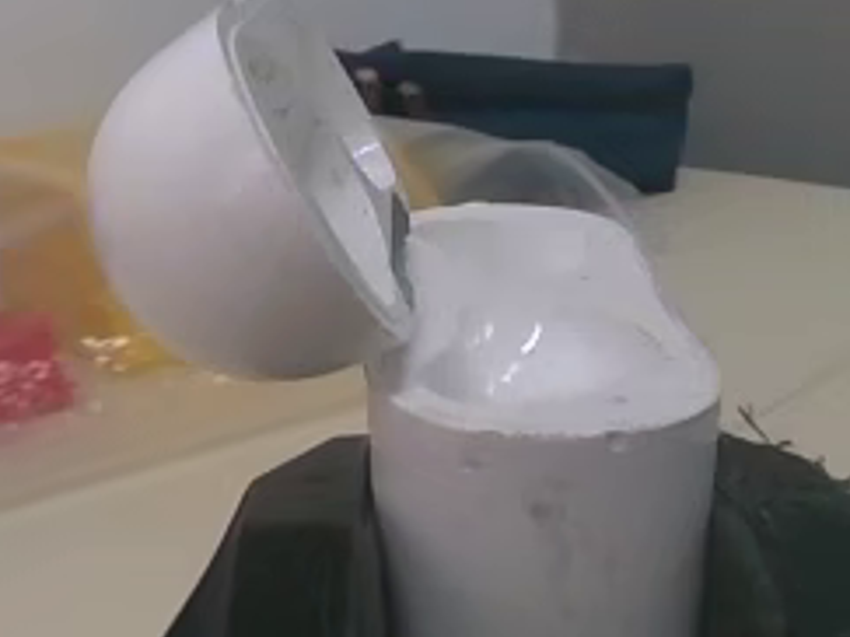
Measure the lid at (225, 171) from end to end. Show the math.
Actual size ≈ 2.0 cm
Edge pixels: (164, 49), (324, 368)
Apparent size = sqrt((324 - 164)^2 + (368 - 49)^2) = 357 px
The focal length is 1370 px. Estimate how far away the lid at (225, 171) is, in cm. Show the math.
Depth = focal length * actual size / apparent size = 1370 * 2.0 / 357 = 7.7 cm
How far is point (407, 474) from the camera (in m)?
0.08
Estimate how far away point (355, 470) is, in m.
0.09
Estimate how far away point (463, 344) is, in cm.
7.9
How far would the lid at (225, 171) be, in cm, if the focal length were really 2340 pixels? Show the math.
Depth = focal length * actual size / apparent size = 2340 * 2.0 / 357 = 13.1 cm
